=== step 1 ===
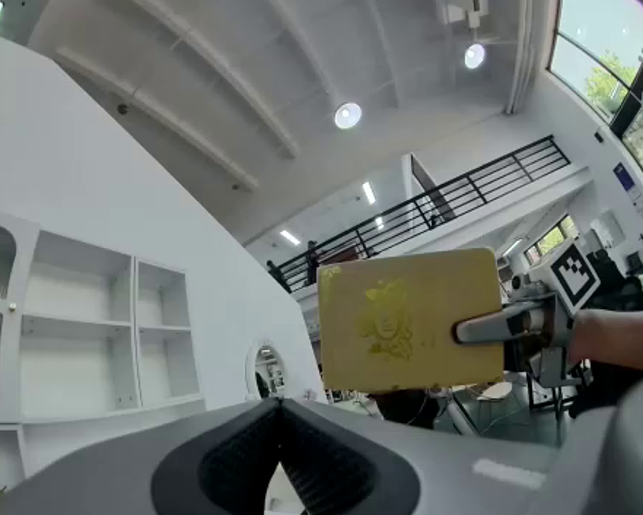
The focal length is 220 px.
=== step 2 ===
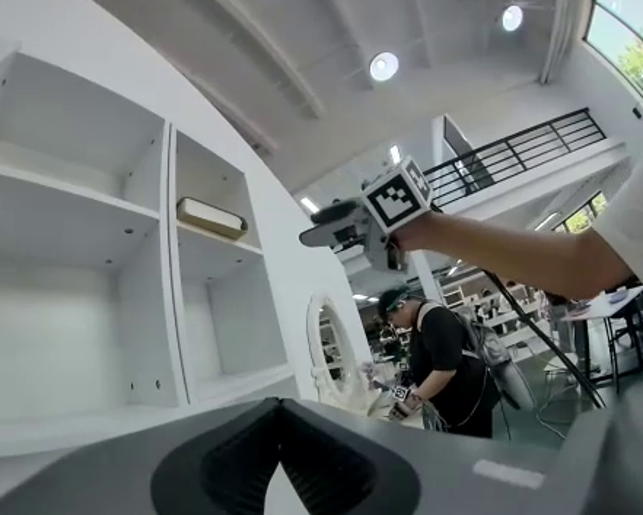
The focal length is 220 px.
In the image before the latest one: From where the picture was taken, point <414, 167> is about five hundred sixty centimetres away.
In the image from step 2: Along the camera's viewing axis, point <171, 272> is thirty centimetres out.
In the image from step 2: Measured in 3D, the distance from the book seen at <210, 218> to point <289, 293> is seventy-nine centimetres.
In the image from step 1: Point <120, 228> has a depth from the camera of ninety-one centimetres.
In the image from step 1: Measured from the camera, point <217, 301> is one hundred forty-four centimetres away.
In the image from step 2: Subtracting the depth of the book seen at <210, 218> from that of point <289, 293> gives seventy-four centimetres.
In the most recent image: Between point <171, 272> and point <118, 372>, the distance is twenty-six centimetres.
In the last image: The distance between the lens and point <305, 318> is one hundred nineteen centimetres.
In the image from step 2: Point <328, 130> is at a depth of four hundred seventy-seven centimetres.
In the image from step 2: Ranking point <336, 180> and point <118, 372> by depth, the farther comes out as point <336, 180>.
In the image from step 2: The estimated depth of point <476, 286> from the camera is six hundred forty-nine centimetres.
